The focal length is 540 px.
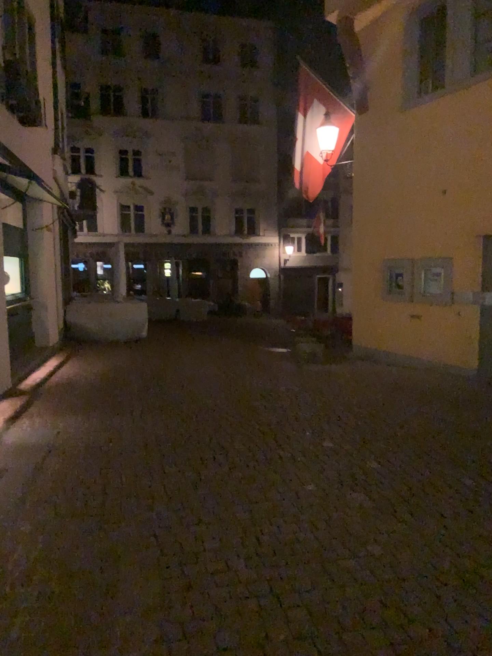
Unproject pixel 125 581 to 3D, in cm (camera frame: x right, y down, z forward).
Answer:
(-57, 125, 262)

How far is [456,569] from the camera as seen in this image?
9.02 feet

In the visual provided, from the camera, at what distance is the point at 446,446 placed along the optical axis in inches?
185

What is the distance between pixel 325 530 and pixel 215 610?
0.95m

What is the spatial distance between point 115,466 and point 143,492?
548 millimetres

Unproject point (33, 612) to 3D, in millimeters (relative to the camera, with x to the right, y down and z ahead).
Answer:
(-919, 1266, 2365)

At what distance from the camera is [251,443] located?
4.73 m

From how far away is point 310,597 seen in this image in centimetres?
251

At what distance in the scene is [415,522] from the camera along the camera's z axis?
10.7 ft

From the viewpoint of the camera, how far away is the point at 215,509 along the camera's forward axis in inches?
134

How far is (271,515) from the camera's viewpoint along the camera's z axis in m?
3.35

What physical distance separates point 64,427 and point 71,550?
2258mm

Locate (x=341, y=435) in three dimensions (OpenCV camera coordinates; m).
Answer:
(0.87, 1.04, 4.96)

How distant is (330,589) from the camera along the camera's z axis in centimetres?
257

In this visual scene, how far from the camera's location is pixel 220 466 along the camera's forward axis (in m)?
4.18
